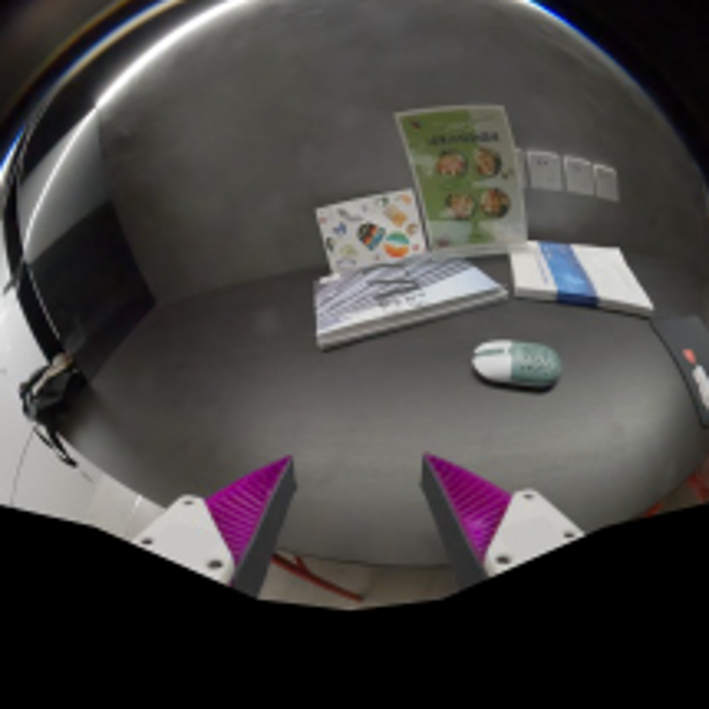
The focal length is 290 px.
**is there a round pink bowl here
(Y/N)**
N

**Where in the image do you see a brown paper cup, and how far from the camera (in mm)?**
can't see any brown paper cup

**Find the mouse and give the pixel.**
516,364

